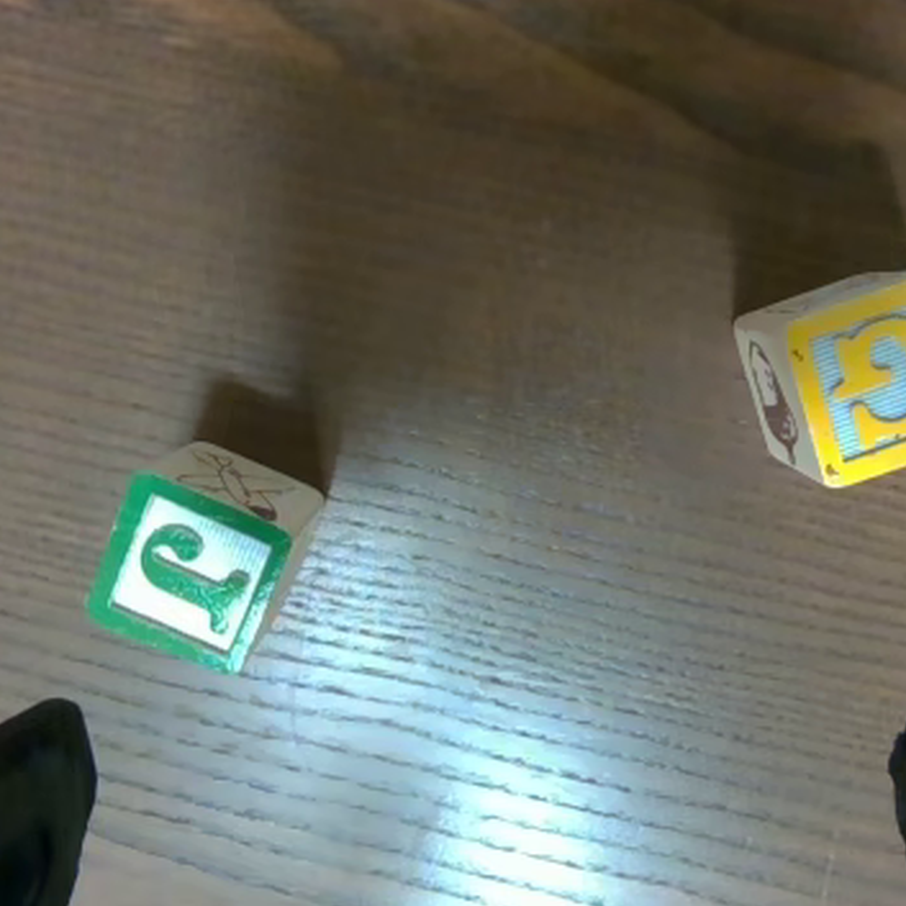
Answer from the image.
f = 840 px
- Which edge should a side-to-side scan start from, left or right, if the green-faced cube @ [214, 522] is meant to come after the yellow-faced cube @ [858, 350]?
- Right.
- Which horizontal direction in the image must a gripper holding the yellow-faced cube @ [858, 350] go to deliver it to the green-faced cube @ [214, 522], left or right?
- Left.
